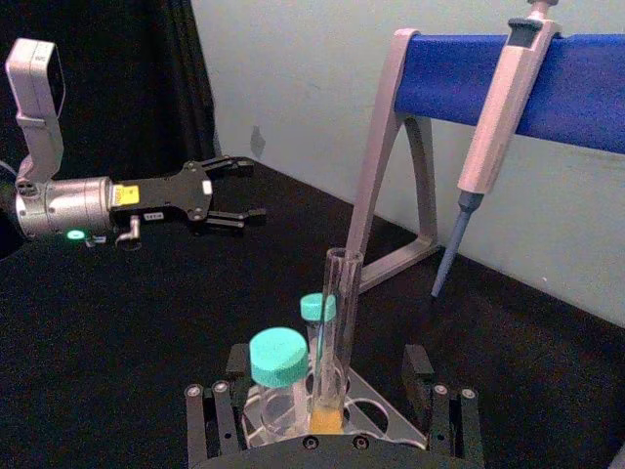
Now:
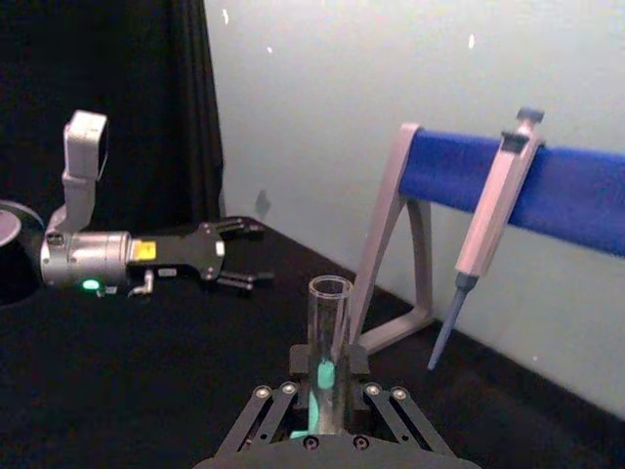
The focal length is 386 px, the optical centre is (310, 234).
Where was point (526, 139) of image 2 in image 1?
[538, 27]
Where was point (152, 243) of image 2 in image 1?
[135, 187]
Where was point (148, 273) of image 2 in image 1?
[134, 218]
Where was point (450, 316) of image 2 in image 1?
[453, 239]
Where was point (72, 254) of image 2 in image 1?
[50, 204]
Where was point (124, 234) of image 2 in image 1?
[103, 180]
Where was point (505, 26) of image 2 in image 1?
out of view
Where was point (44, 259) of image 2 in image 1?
[20, 211]
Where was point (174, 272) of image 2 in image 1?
[161, 215]
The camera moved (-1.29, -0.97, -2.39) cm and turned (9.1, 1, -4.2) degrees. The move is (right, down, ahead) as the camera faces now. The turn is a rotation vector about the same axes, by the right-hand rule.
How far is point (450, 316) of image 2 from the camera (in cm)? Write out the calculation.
Same point in image 1: (453, 239)
Lens distortion: small
With the camera's turn undone = (453, 239) rotated by (-9.1, -1, 4.2) degrees = (445, 311)
Parallax in x = 445 - 450 = -5 px, too small to triangulate
Depth ~ 33.8 cm
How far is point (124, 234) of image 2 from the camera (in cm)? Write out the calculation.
Same point in image 1: (103, 180)
Lens distortion: small
With the camera's turn undone = (103, 180) rotated by (-9.1, -1, 4.2) degrees = (99, 226)
Parallax in x = 99 - 124 = -25 px
Pixels from centre = 99 - 310 = -211 px
Depth = (focal length * move right - pixels from centre * move ahead) / parallax = (386 * (-1.29) - (-211) * (-2.39)) / (-25) = (-497.94 - 504.29) / (-25) = -1002.23 / (-25) = 40.1 cm
